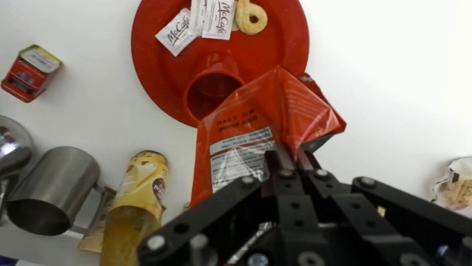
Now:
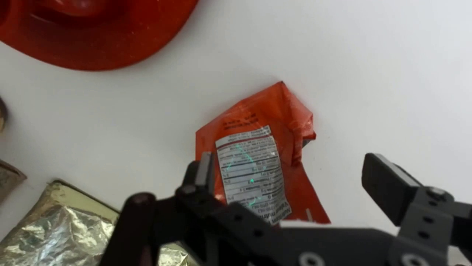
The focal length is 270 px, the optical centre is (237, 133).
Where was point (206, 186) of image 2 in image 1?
on the gripper
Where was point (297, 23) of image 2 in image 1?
[339, 90]
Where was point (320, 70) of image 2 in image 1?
[353, 107]
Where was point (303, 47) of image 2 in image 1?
[343, 99]
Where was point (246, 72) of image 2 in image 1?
hidden
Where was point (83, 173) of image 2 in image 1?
hidden
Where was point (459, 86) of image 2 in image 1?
[415, 99]
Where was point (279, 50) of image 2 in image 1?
[332, 103]
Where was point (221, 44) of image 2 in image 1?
hidden
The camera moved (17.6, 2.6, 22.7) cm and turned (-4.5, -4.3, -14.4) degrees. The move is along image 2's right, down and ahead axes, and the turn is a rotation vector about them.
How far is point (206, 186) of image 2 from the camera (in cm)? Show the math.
Same point in image 1: it moves with the camera, so can't triangulate
Depth by eye ≈ 12.2 cm
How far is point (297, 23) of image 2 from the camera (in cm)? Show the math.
Same point in image 1: (339, 90)
Lens distortion: small
Corrected for the turn = (339, 90) rotated by (4.5, 4.3, 14.4) degrees = (375, 97)
Disparity in x = 375 - 297 = 78 px
Pixels from centre = 375 - 237 = 138 px
Depth = (focal length · move right - pixels from centre · move ahead) / disparity = (270 · 17.6 - 138 · 22.7) / 78 = (4752 - 3132.6) / 78 = 1619.4 / 78 = 20.8 cm
